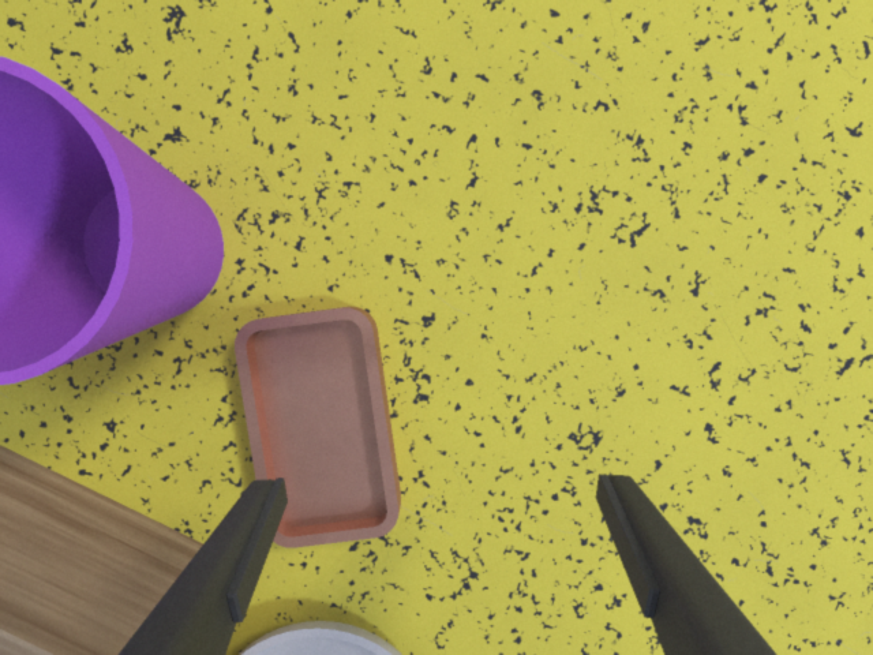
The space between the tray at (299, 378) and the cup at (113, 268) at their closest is 1.9 centimeters.
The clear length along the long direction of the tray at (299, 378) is 7.7 centimeters.
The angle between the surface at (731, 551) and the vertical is 90°.
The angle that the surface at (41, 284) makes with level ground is 81°.
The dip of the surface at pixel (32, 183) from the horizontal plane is 81°.
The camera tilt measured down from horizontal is 85°.
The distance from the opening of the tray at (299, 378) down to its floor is 0.8 centimeters.
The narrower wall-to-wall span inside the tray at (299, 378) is 4.2 centimeters.
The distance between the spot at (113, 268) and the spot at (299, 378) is 8.0 centimeters.
